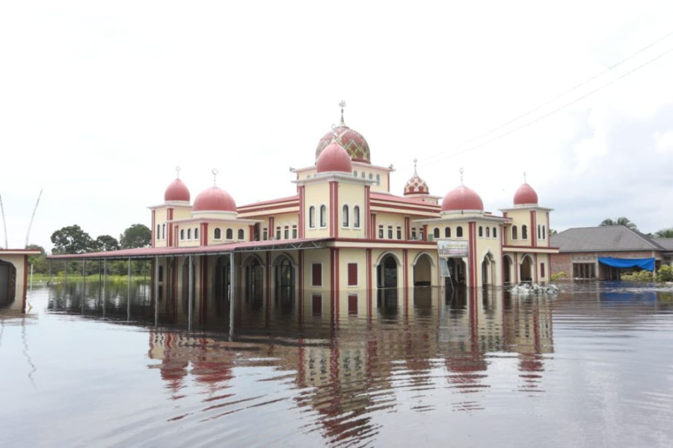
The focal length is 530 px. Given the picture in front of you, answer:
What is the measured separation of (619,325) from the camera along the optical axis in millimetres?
15688

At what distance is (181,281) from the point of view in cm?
4000

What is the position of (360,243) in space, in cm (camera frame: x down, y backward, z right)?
(112, -3022, 138)

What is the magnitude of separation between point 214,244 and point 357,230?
38.4 ft

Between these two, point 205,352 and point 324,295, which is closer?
point 205,352

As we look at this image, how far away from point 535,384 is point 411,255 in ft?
86.2

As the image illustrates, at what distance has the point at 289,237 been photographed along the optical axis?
38.5 meters

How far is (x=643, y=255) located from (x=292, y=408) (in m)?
50.9

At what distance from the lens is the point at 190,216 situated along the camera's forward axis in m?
44.1

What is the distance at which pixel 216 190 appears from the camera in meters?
39.0

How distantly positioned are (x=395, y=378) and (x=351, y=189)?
2343 centimetres

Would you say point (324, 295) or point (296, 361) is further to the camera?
point (324, 295)

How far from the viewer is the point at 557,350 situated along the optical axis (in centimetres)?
1148

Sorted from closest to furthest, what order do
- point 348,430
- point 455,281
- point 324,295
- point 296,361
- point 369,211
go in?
point 348,430 < point 296,361 < point 324,295 < point 369,211 < point 455,281

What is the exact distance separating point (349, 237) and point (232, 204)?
12588 millimetres

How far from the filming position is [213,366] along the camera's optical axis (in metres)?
10.3

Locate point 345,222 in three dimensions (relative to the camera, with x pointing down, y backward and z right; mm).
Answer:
(-66, -31250, 504)

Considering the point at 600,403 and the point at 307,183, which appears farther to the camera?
the point at 307,183

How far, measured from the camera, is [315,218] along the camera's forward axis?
31750 millimetres

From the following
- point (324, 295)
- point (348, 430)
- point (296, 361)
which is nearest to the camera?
point (348, 430)

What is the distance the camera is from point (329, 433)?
6332 mm

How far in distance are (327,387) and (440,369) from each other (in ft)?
7.71

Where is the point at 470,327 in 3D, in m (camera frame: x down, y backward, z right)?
(2.98, -15.32, 3.86)
